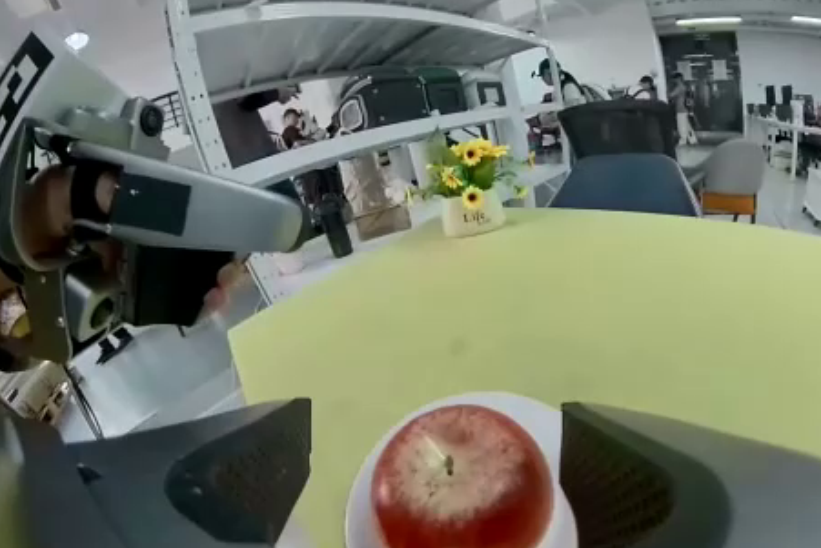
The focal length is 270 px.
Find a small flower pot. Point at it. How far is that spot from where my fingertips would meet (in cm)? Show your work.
Where the fingertips would meet: at (407, 402), depth ≈ 10.7 cm
Small flower pot: at (461, 221), depth ≈ 49.8 cm
Forward = object depth - fingertip depth = 49.8 - 10.7 = 39.1 cm
Right of the fingertips ≈ 7.5 cm
Down from the fingertips ≈ -14.9 cm
Total distance = sqrt(forward^2 + right^2 + down^2) = sqrt(39.1^2 + 7.5^2 + (-14.9)^2) = 42.5 cm
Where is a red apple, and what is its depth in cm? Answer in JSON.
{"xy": [461, 485], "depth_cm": 8.4}
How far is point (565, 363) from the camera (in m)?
0.208
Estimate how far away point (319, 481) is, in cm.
16.5
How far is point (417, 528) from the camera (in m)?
0.074
